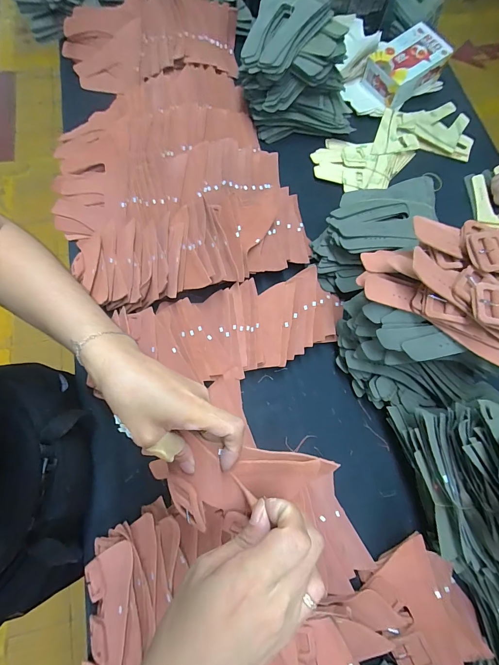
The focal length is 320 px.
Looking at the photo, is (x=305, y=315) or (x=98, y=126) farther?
(x=98, y=126)

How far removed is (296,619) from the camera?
198mm

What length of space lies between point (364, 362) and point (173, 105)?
0.639 meters

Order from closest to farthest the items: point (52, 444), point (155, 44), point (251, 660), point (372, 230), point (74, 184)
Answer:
point (251, 660)
point (52, 444)
point (372, 230)
point (74, 184)
point (155, 44)

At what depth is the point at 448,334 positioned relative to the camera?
1.228ft

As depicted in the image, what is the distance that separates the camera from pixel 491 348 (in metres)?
0.358

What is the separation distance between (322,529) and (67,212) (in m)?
0.724

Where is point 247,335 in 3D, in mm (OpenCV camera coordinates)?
(-4, 6, 559)

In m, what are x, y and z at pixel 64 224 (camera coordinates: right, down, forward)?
(-0.368, -0.214, 0.635)

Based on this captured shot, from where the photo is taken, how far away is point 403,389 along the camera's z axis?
49.1 centimetres

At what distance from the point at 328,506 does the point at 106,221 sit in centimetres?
62.7

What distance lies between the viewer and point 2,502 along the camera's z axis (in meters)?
0.306

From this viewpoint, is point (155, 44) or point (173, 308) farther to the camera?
point (155, 44)

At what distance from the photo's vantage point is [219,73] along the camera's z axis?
0.752 meters

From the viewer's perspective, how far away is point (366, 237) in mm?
516

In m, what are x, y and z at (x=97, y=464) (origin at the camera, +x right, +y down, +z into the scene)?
(-0.246, 0.214, 0.518)

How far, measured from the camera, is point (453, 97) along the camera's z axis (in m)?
0.785

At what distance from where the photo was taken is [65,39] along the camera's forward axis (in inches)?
28.16

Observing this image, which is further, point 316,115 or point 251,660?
point 316,115

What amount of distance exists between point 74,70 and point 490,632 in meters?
1.301

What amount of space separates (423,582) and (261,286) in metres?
0.511

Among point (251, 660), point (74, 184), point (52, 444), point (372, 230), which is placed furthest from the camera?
point (74, 184)

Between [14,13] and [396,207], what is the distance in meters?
2.564
